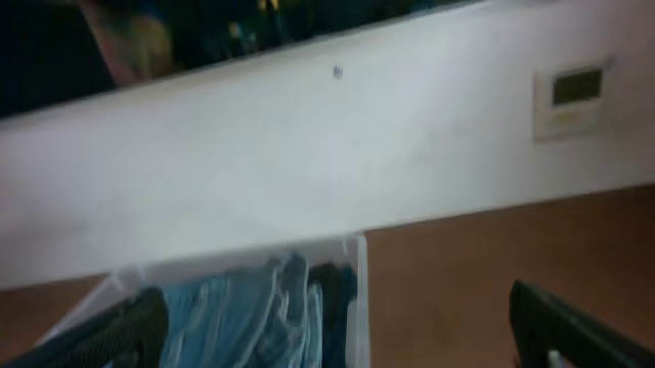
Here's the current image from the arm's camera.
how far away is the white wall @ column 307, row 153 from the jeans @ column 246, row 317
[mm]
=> Approximately 377 millimeters
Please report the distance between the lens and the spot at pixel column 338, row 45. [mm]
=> Approximately 589 millimeters
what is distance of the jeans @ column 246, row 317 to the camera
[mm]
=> Approximately 357 millimeters
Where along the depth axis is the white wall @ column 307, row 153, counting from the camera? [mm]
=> Approximately 670 millimeters
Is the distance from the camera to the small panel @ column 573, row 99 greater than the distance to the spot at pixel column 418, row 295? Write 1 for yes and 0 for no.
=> 1
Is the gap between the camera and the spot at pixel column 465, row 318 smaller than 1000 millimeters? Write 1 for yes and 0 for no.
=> 1
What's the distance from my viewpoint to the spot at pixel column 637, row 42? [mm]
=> Approximately 548 millimeters
